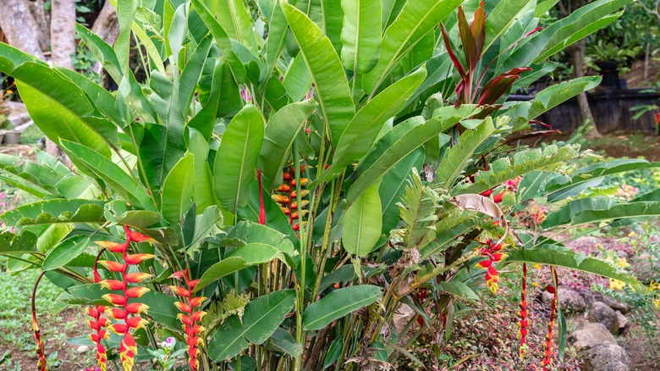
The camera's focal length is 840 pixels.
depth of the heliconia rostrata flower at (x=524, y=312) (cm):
308
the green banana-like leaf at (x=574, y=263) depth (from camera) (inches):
113
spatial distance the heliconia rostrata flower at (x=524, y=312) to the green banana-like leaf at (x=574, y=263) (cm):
32
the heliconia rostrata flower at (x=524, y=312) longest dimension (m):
0.35
